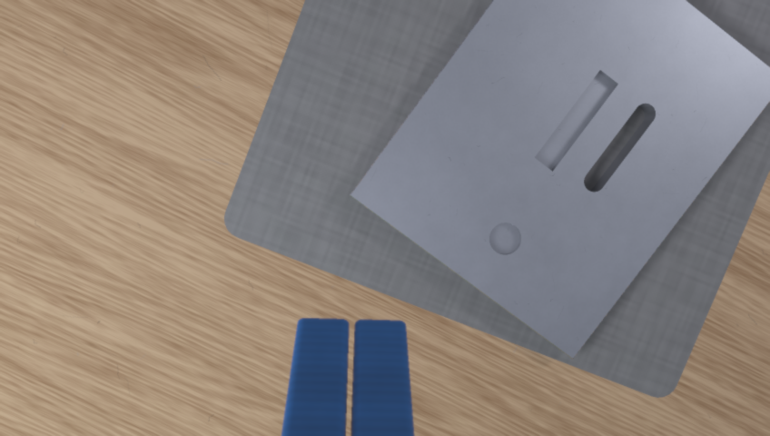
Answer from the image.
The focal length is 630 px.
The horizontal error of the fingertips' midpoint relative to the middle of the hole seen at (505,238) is 8.0 centimeters.
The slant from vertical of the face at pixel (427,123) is 90°.
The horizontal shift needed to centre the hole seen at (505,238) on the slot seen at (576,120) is 7.5 centimeters.
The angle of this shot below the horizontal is 85°.
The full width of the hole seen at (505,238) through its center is 1.8 centimeters.
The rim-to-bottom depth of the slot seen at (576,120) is 0.5 centimeters.
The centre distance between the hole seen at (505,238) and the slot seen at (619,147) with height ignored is 8.0 centimeters.
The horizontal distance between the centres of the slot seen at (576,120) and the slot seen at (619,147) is 2.8 centimeters.
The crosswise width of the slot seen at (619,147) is 1.2 centimeters.
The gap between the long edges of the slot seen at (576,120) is 1.3 centimeters.
